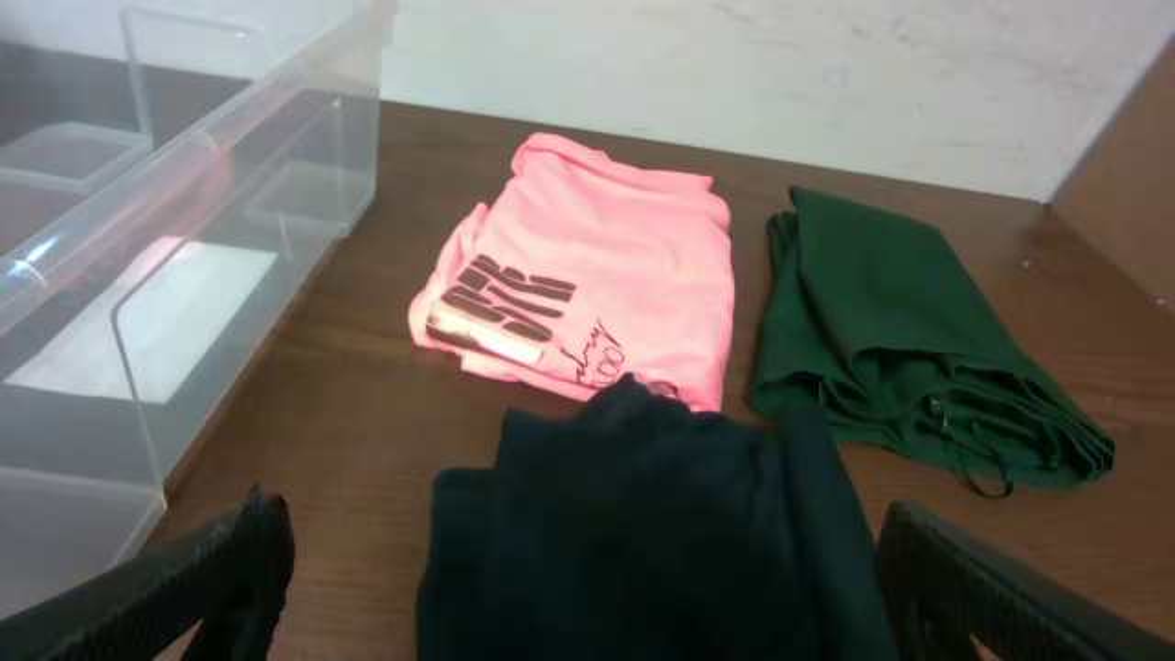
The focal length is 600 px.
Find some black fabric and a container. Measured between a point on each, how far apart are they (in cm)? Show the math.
Black fabric: at (654, 538), depth ≈ 24.2 cm
Container: at (223, 74), depth ≈ 43.5 cm
Gap in the image plane ≈ 40.2 cm
Depth gap = 43.5 - 24.2 = 19.3 cm
Distance = sqrt(gap in the image plane^2 + depth gap^2) = sqrt(40.2^2 + 19.3^2) = 44.6 cm
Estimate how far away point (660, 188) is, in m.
0.475
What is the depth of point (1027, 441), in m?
0.323
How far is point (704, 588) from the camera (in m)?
0.231
